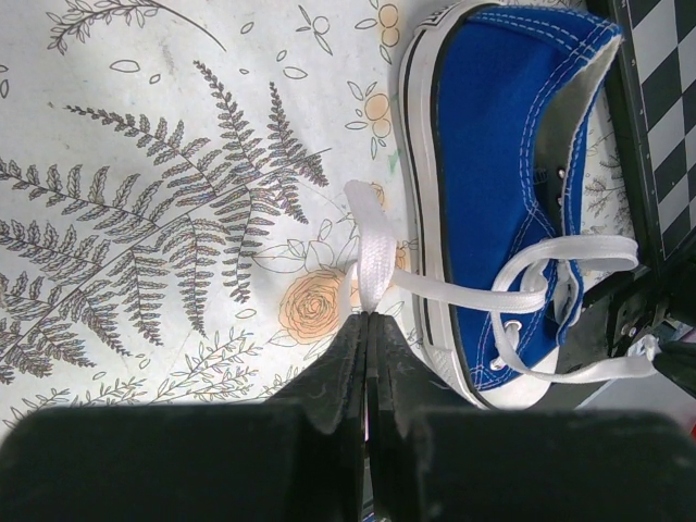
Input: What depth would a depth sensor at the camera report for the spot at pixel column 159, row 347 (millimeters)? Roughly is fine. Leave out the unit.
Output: 203
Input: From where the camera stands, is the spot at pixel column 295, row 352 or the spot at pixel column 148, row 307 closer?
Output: spot at pixel column 148, row 307
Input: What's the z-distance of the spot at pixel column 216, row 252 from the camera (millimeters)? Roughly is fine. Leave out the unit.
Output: 199
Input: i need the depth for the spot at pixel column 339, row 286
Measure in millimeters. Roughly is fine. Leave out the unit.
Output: 238
